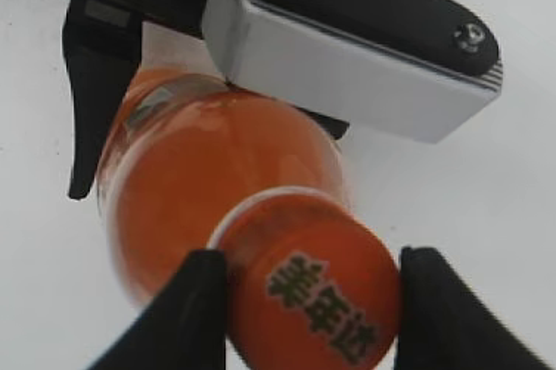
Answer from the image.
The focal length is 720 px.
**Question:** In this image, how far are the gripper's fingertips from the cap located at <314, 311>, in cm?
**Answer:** Around 1.3 cm

